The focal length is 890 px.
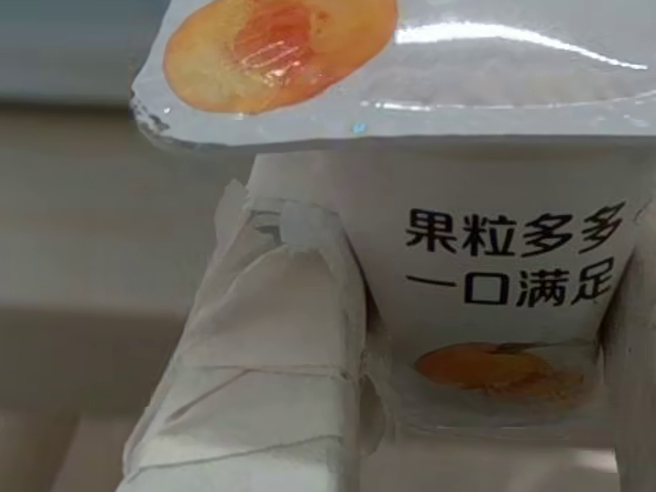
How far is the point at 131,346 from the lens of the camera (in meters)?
0.419

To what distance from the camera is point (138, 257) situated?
0.431 m

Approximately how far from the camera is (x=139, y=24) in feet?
1.599

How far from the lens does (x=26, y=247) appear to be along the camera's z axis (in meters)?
0.438

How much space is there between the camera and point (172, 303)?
1.341 feet

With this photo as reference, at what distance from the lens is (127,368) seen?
0.431 m

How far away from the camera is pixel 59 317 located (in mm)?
413

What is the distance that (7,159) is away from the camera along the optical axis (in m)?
0.485

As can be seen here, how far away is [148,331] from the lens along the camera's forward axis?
411 mm
